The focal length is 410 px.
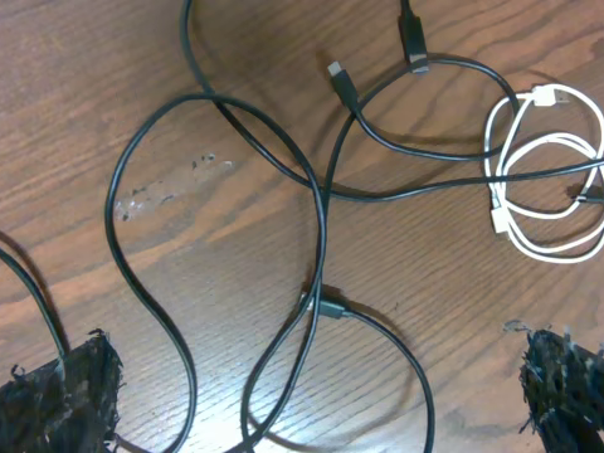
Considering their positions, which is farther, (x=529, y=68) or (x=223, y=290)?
(x=529, y=68)

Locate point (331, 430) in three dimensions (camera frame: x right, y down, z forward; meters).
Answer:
(0.020, 0.139, 0.277)

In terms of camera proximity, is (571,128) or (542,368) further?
(571,128)

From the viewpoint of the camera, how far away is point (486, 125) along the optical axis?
0.965 ft

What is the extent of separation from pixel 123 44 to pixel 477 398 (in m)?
0.34

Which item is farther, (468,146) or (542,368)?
(468,146)

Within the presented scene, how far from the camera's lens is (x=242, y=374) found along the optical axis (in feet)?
0.90

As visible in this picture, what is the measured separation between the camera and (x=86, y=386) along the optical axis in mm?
85

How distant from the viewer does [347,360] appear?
0.28m

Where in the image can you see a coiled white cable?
(549,176)

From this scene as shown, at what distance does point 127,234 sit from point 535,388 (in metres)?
0.25

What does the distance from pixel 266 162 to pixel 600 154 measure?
0.25 m

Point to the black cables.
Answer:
(318,239)

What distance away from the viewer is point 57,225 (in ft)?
0.88

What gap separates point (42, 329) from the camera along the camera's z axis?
263mm

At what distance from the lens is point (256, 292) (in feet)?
0.91

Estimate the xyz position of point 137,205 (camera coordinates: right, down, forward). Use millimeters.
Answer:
(-108, -14, 272)

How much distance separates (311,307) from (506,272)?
0.473ft

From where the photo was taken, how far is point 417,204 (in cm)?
28.8
